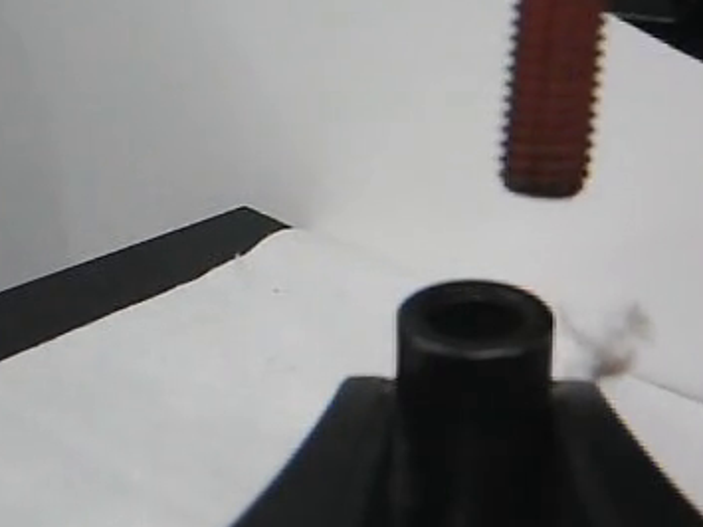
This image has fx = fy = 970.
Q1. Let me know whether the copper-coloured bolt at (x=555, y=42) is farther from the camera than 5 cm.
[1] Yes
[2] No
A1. 1

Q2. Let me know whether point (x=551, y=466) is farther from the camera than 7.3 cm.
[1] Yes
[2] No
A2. 1

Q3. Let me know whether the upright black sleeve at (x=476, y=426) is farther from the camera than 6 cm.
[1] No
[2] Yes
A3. 2

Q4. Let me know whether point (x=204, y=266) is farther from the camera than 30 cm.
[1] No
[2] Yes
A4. 2

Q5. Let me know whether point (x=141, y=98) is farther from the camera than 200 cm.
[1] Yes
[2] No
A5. 2

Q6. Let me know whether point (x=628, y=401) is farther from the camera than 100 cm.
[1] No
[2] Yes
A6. 1

